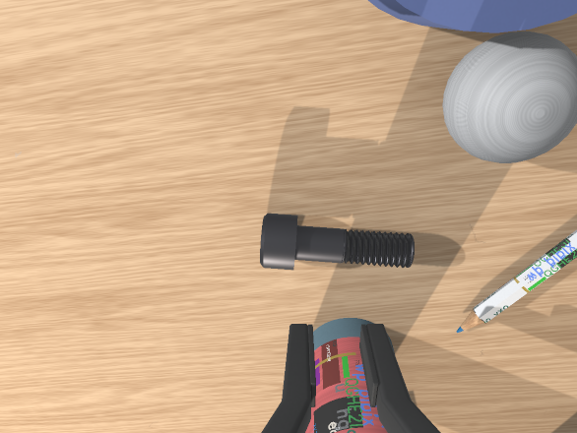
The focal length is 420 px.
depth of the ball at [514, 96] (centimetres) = 13
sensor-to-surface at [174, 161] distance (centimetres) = 19
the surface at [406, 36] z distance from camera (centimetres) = 16
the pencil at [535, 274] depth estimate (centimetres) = 20
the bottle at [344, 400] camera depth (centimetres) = 18
